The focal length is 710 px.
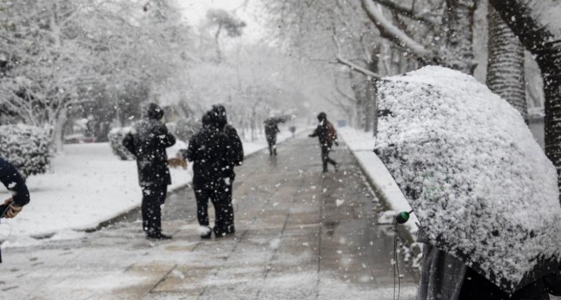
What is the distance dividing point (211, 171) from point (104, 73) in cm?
2242

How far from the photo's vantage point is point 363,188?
16.1 m

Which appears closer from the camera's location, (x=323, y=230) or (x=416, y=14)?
(x=323, y=230)

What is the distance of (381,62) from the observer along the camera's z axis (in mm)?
32065

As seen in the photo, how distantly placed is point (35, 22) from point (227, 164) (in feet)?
49.2

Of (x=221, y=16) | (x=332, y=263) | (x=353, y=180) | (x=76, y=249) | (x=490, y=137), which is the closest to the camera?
(x=490, y=137)

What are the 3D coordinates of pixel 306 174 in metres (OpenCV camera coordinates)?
(0.77, 0.73, 20.87)

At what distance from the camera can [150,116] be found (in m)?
9.87

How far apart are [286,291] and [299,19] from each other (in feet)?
42.9

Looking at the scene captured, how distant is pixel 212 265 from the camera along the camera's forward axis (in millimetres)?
8039

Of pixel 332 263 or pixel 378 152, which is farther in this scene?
pixel 332 263

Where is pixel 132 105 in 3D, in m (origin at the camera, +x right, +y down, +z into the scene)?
(-9.64, -2.93, 45.76)

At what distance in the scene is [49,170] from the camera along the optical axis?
21946 millimetres

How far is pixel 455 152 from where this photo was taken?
2523 mm

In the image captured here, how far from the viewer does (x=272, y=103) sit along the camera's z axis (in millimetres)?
73969

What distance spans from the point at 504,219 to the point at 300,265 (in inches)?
219

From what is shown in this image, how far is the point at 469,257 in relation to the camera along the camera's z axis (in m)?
2.45

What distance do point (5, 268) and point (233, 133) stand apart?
3635 millimetres

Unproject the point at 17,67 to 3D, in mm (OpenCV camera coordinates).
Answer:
(-9234, -2906, 24411)

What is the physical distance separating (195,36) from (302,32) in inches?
1504

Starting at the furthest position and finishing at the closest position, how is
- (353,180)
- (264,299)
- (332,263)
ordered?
(353,180), (332,263), (264,299)

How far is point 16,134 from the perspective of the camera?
54.6ft

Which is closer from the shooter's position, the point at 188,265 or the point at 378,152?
the point at 378,152
